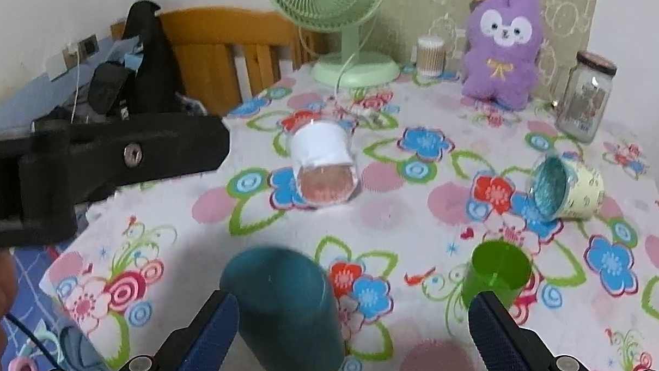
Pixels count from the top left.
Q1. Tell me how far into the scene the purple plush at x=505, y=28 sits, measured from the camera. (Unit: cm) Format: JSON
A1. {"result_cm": 46.5}

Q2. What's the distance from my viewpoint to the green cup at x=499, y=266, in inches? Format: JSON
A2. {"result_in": 10.6}

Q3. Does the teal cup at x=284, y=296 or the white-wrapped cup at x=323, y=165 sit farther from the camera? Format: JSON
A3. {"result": "white-wrapped cup"}

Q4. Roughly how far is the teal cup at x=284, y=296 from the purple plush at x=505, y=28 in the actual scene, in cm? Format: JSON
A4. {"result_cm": 54.4}

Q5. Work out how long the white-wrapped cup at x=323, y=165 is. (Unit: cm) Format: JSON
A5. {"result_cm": 9.1}

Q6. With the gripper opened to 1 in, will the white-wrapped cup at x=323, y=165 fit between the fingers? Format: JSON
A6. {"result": false}

